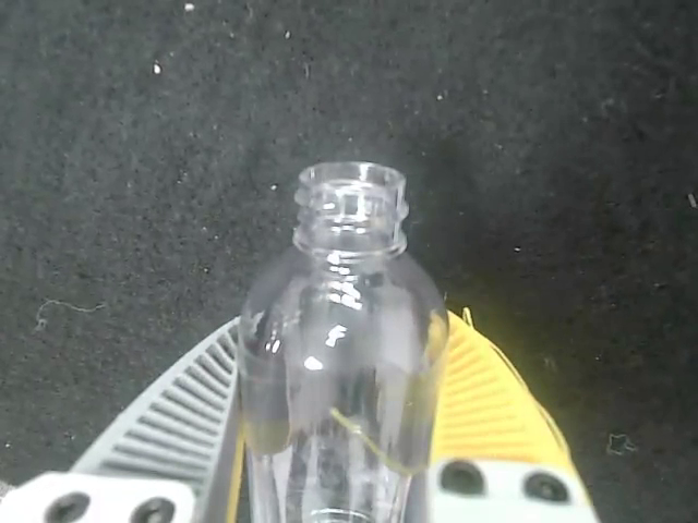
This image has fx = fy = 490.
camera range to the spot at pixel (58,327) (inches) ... 6
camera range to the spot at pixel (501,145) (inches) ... 5
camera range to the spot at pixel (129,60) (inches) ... 5
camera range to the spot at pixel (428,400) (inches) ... 4
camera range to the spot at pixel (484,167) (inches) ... 5
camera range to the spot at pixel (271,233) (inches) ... 5
